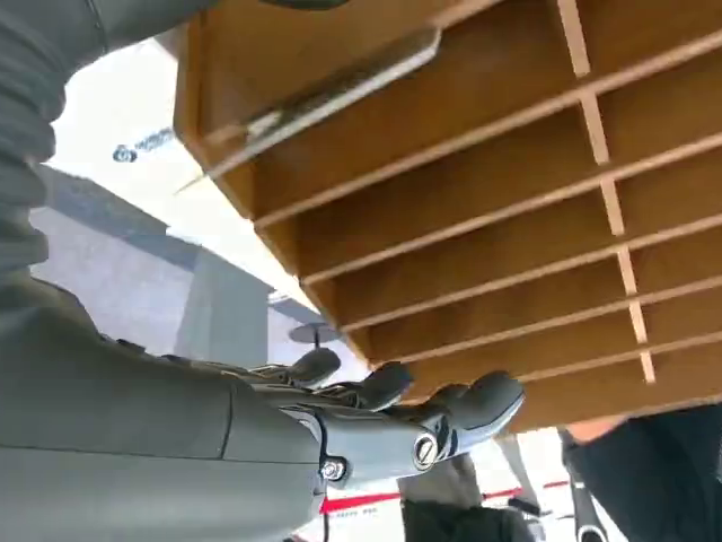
Of the two, the point at column 543, row 387 and the card near column 331, row 97, the one nearest the camera is the card near column 331, row 97.
The range from the camera to the point at column 399, row 26 is 12cm.
The Euclidean distance from the point at column 543, row 387 to the card near column 331, row 97 measures 15cm.
Between the point at column 680, row 372 and the point at column 537, row 71, the more distant from the lens is the point at column 680, row 372.
The point at column 680, row 372 and the point at column 489, row 45 sit about 15cm from each other.
